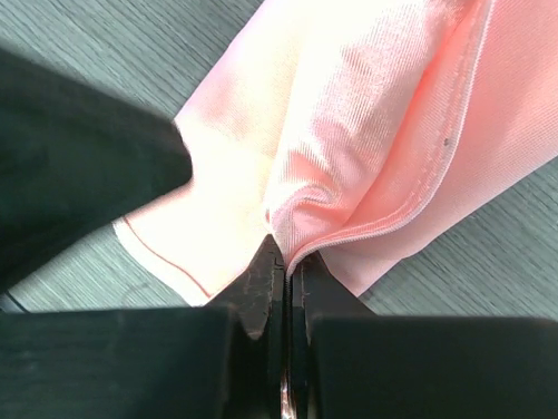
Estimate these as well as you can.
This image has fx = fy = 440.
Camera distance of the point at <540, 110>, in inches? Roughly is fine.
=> 4 inches
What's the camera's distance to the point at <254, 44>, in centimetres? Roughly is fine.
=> 13 centimetres
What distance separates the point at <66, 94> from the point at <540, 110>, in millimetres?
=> 109 millimetres
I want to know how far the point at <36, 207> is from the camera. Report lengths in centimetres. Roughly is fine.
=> 9 centimetres
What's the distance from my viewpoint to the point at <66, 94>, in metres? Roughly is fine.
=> 0.08 metres
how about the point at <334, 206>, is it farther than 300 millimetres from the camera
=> Nope
